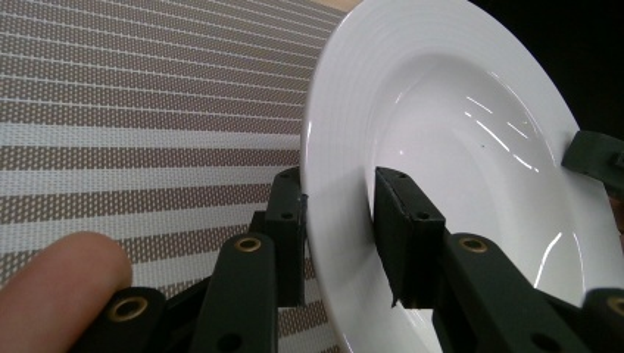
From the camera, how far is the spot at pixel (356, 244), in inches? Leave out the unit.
4

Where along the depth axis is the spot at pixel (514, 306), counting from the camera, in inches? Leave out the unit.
2

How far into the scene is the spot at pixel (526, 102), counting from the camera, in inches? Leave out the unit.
7

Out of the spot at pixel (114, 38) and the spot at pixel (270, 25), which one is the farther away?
spot at pixel (270, 25)

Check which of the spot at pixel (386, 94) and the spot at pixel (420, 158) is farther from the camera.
spot at pixel (420, 158)

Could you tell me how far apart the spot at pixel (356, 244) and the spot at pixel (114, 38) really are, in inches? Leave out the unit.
7

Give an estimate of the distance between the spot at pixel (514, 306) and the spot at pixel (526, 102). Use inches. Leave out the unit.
7

